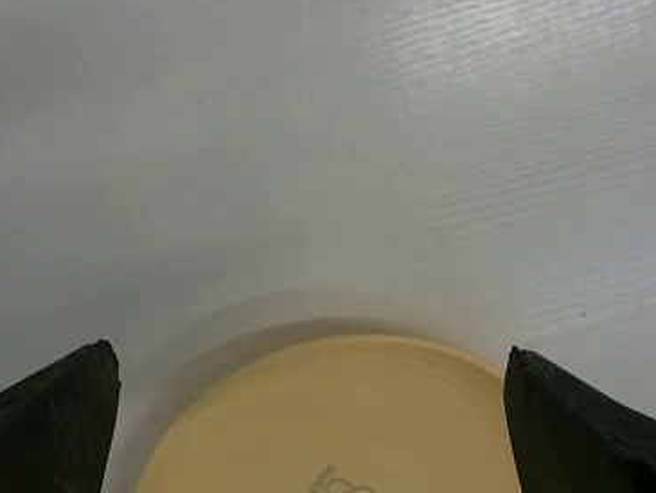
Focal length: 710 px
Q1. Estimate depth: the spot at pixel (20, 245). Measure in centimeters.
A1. The spot at pixel (20, 245) sits about 27.9 cm away.

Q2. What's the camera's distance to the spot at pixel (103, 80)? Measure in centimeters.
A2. Approximately 26.6 cm.

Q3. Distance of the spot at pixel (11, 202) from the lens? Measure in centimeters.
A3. The depth is 27.5 cm.

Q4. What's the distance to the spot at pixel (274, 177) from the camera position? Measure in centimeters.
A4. Around 28.1 cm.

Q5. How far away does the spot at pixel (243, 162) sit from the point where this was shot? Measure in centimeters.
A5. It's 27.9 cm away.

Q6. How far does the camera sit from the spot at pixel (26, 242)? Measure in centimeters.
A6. The depth is 27.9 cm.

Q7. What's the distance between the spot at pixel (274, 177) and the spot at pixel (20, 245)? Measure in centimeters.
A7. Around 10.3 cm.

